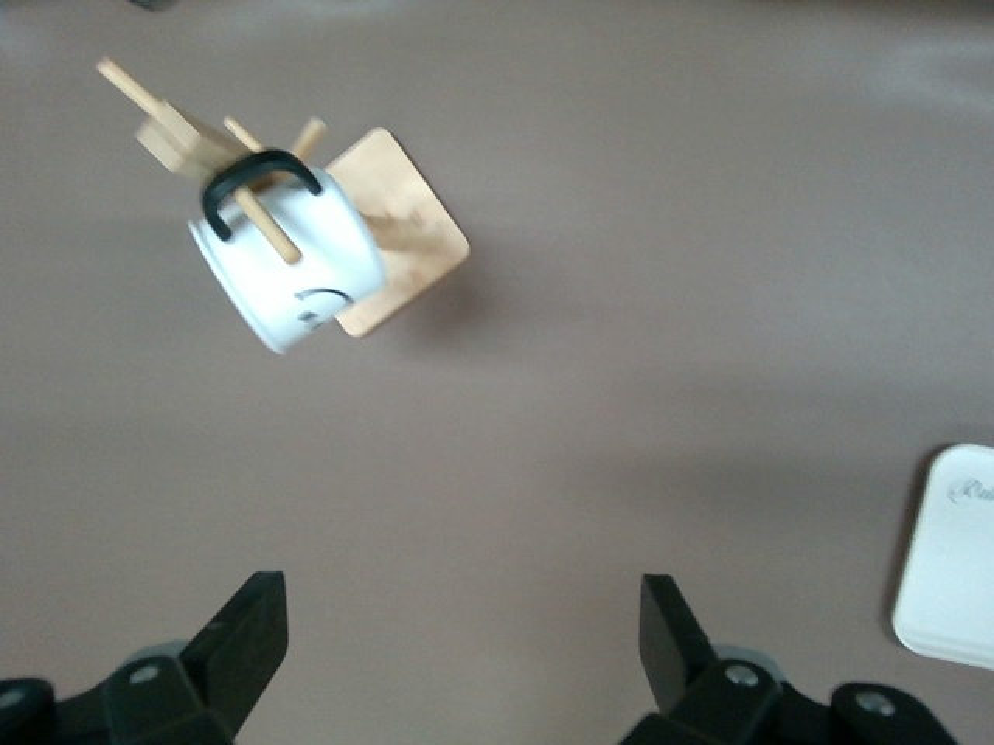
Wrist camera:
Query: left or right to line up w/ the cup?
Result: Left.
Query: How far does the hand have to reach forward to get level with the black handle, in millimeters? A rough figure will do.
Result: 169 mm.
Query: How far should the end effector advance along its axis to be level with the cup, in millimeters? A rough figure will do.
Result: 198 mm.
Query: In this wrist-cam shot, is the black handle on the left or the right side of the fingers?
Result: Left.
